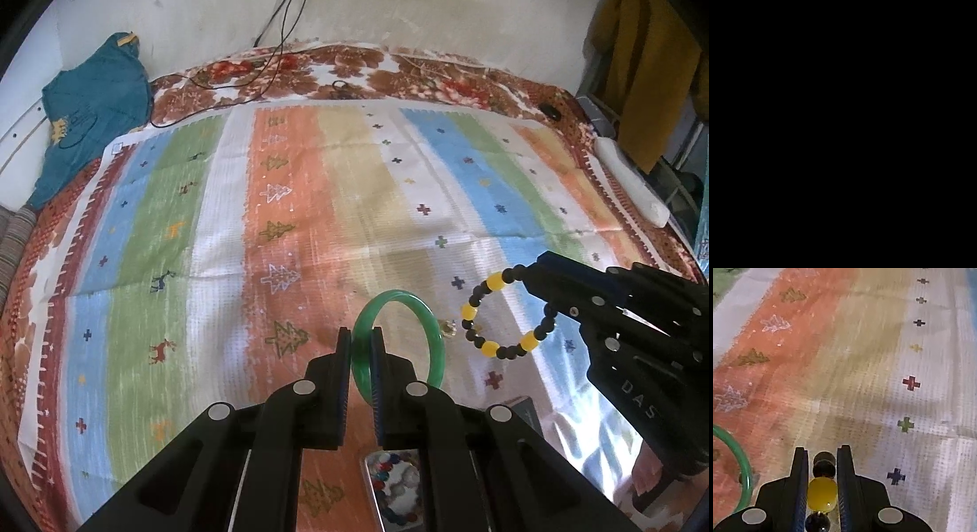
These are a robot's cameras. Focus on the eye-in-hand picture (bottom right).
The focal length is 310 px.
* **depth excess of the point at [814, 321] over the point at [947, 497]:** 0.151 metres
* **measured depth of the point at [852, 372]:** 0.346 metres
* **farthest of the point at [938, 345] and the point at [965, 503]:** the point at [938, 345]
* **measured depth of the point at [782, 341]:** 0.383 metres
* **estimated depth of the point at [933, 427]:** 0.302 metres
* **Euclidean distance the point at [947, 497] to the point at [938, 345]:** 0.199 metres
